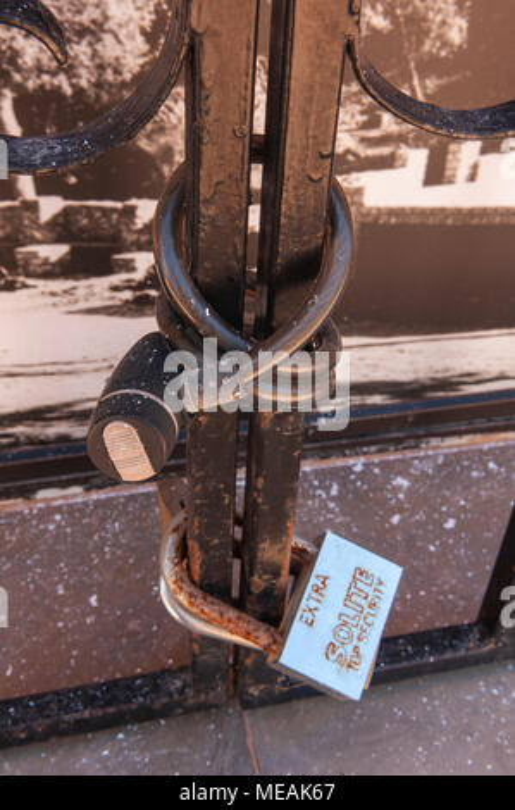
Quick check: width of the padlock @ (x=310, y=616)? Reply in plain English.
That'd be about 0.058 m.
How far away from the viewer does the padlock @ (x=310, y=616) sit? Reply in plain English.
0.436 m or so.
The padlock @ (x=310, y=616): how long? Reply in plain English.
Probably 0.098 m.
